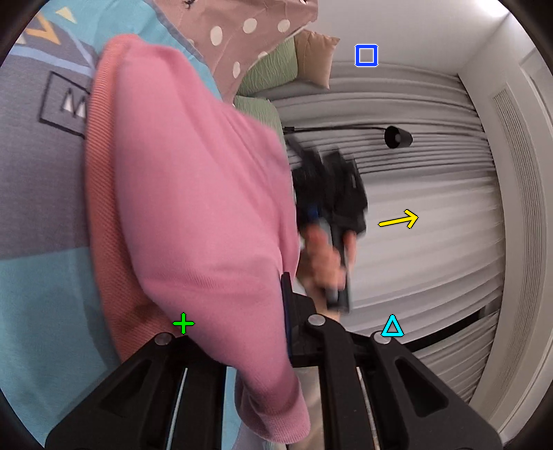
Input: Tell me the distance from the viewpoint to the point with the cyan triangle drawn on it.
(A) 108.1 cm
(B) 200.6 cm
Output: (A)
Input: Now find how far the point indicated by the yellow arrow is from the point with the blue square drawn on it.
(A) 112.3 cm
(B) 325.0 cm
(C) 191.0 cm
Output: (A)
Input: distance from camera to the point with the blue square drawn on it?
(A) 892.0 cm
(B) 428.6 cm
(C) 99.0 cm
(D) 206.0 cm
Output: (C)
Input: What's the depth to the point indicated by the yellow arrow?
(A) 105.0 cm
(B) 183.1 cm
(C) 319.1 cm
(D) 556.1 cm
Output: (A)
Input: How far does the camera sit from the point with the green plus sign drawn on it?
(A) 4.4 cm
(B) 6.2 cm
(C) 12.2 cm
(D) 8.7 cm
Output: (B)
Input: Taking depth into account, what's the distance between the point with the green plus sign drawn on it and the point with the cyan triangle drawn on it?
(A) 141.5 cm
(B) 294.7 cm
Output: (A)
